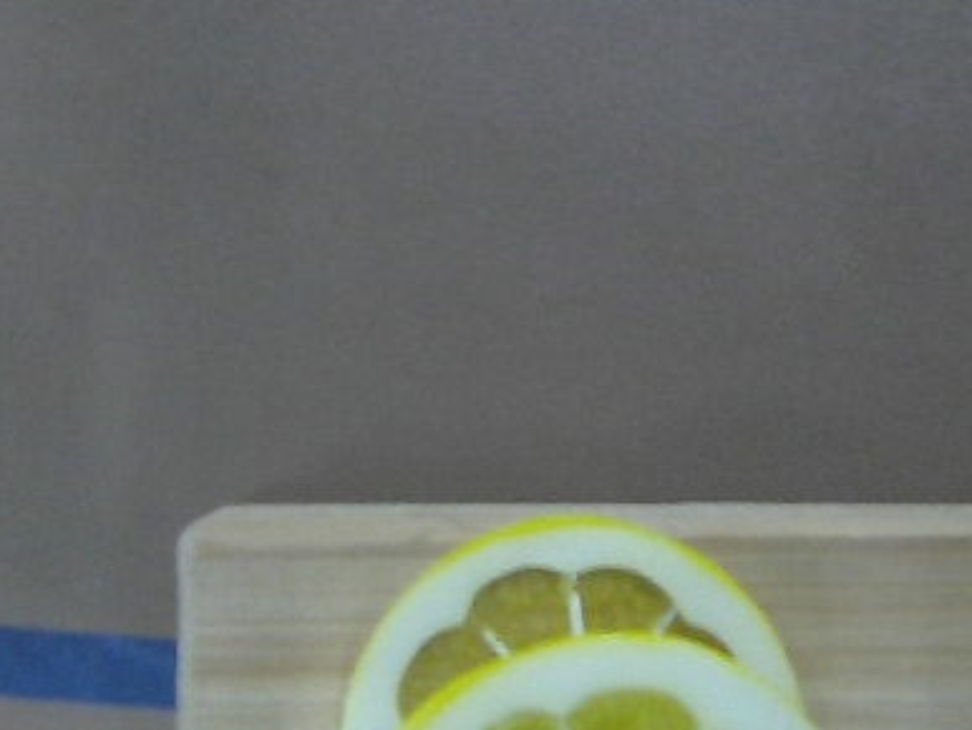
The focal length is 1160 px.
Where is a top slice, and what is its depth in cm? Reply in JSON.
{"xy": [527, 585], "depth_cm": 14.0}
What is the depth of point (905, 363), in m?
0.163
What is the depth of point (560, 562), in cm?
14.0
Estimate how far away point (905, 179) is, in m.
0.164
